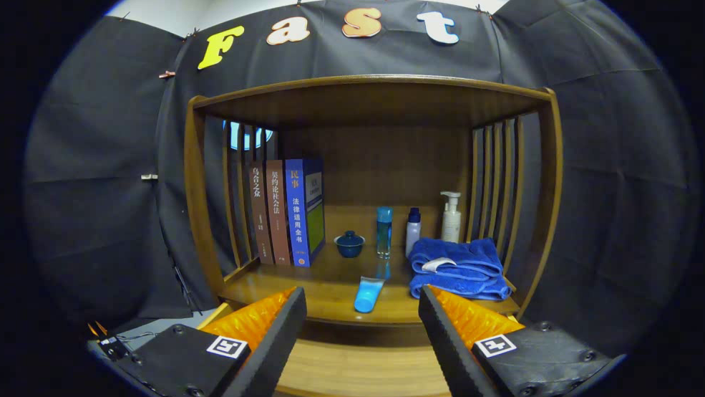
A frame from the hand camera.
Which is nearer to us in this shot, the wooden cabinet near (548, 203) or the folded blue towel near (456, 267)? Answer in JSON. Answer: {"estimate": "wooden cabinet"}
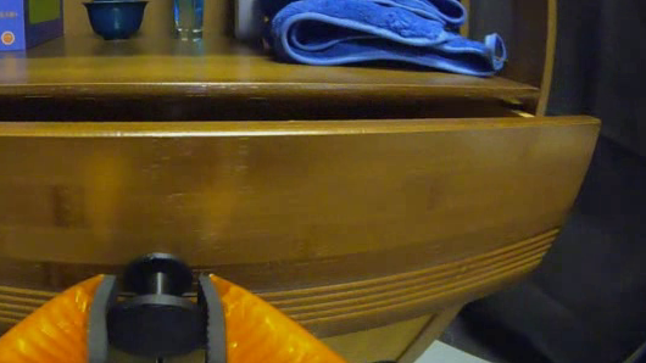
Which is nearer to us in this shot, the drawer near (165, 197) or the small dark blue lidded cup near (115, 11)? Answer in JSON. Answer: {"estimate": "drawer"}
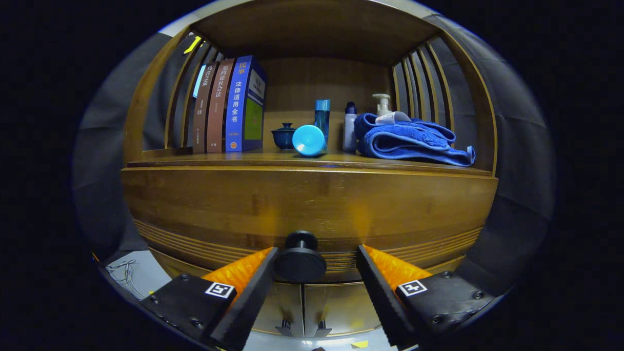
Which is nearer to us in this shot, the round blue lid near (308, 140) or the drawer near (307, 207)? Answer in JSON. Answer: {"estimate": "drawer"}
